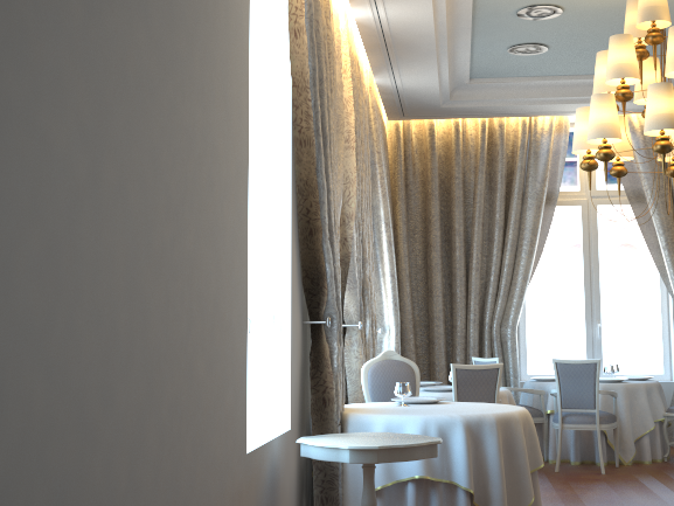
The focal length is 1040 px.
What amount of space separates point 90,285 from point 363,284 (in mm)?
6599

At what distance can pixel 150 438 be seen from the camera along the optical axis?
11.8 feet

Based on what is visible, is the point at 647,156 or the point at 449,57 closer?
the point at 449,57

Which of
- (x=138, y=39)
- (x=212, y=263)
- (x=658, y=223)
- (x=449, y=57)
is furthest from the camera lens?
(x=658, y=223)

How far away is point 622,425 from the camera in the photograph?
10896 millimetres

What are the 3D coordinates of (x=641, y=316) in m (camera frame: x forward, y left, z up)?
(19.25, -5.66, -1.17)

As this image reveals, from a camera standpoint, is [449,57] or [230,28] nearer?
[230,28]

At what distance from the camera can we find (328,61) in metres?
7.51

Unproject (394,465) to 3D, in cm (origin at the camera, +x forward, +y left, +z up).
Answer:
(679, -37, -138)

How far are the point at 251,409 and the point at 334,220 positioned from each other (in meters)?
1.48

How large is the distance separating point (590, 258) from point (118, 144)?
34.8ft

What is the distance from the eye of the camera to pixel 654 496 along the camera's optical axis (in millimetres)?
8773

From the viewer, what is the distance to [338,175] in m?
8.15

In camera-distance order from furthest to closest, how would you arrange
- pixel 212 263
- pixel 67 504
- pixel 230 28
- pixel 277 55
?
pixel 277 55 > pixel 230 28 > pixel 212 263 > pixel 67 504

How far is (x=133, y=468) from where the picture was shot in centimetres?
342

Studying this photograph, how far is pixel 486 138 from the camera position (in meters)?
13.0

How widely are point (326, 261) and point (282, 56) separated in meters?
1.40

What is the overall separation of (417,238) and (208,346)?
8880mm

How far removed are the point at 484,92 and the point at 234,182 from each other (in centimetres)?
773

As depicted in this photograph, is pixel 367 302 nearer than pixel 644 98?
No

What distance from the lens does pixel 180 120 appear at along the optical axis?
401 centimetres

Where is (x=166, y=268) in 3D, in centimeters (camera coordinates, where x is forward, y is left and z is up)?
(381, 62, -5)

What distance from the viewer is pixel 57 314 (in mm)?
2777
